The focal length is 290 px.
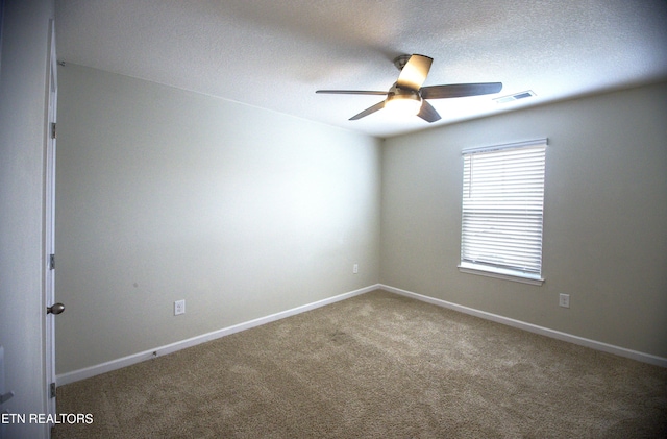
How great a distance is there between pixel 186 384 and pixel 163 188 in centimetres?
162

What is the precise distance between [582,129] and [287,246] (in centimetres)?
328

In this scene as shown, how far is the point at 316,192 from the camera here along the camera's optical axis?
149 inches

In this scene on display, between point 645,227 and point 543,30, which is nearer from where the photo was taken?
point 543,30

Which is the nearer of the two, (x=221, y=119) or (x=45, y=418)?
(x=45, y=418)

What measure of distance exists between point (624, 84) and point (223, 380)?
411 centimetres

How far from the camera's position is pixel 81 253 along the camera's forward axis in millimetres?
2215

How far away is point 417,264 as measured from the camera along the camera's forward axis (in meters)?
4.16

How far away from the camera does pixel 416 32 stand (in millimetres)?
1776

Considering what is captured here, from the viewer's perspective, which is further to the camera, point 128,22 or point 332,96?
point 332,96

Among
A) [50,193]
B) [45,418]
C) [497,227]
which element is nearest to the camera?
[45,418]

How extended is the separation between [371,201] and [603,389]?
3.16m

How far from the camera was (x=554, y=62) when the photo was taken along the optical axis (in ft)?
6.89

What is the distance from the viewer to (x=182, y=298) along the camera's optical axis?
8.94 ft

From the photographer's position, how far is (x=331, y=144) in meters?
3.93

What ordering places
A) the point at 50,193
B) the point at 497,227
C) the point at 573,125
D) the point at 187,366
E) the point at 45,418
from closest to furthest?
the point at 45,418 < the point at 50,193 < the point at 187,366 < the point at 573,125 < the point at 497,227

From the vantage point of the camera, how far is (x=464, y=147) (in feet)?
11.9

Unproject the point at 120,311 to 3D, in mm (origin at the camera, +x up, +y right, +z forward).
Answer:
(-760, -1766, 2396)

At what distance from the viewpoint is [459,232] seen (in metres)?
3.71

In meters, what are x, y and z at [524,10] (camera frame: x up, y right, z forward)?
(1.13, 1.03, 1.56)

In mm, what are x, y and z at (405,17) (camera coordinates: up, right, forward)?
(1138, 408, 1629)

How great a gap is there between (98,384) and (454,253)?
149 inches

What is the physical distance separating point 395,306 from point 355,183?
5.95ft
